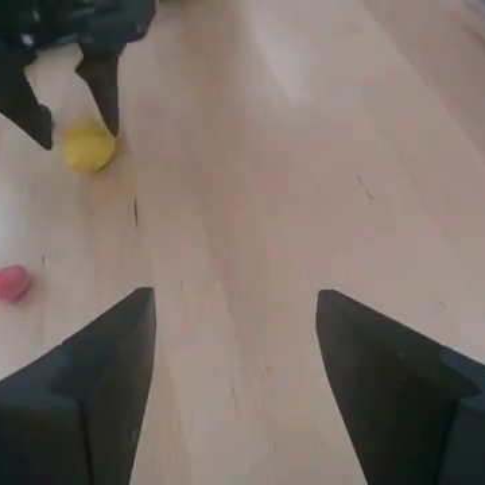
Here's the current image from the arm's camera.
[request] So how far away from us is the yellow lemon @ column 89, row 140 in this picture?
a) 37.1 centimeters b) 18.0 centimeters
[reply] a)
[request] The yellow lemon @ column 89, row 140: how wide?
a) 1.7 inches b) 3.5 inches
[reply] a)
